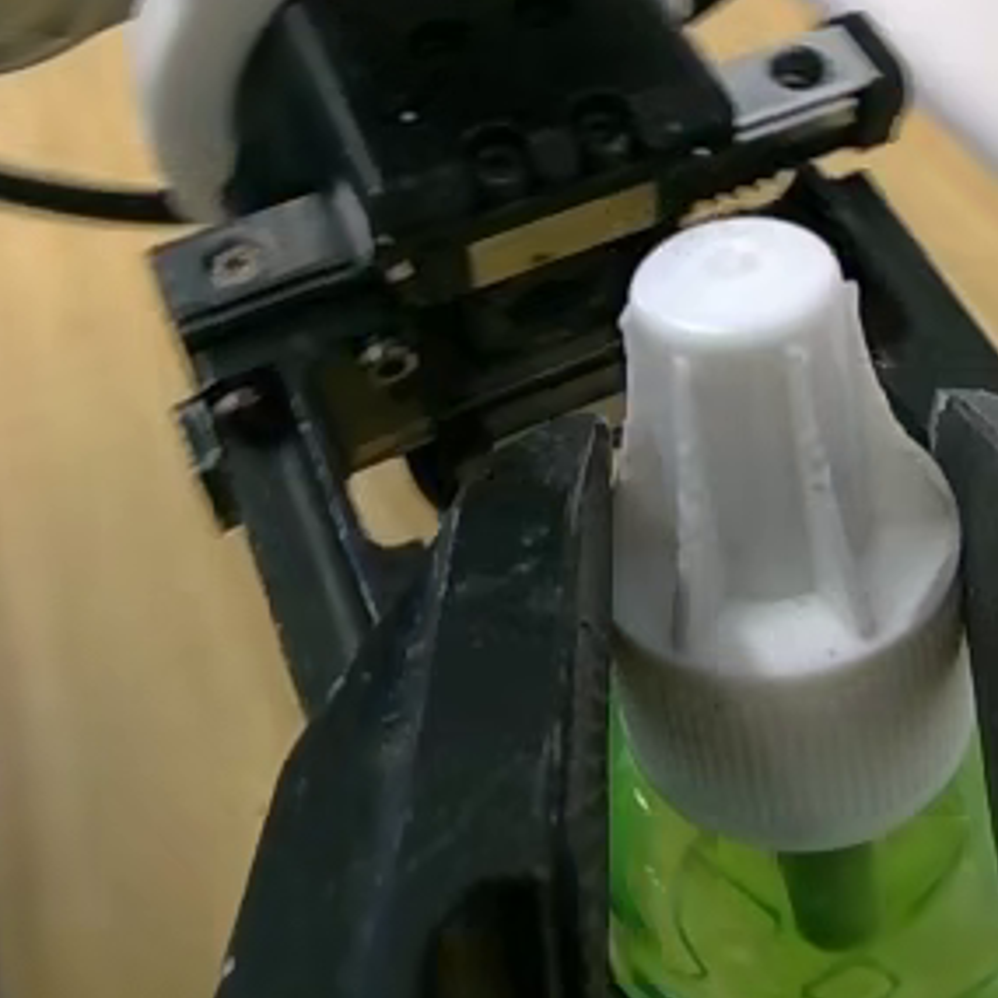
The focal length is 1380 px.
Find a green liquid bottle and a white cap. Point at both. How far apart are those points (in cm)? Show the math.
Green liquid bottle: at (807, 898), depth: about 9.7 cm
White cap: at (789, 642), depth: about 8.7 cm
Offset across the image: about 2.1 cm
Depth offset = 9.7 - 8.7 = 1.0 cm
Total distance = sqrt(offset across the image^2 + depth offset^2) = sqrt(2.1^2 + 1.0^2) = 2.3 cm
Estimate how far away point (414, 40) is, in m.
0.135
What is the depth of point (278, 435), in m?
0.129
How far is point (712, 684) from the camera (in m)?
0.087
